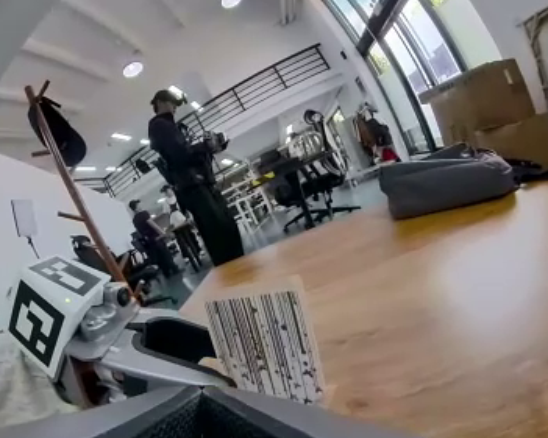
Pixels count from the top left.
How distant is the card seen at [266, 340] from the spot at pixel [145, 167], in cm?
approximately 718 centimeters

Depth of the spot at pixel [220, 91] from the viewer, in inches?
approximately 245 inches

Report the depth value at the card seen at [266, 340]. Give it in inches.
approximately 6 inches

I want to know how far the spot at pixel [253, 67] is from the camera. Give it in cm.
approximately 612 centimeters

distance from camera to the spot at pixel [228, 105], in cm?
approximately 624 centimeters

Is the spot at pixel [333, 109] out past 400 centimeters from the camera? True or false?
true

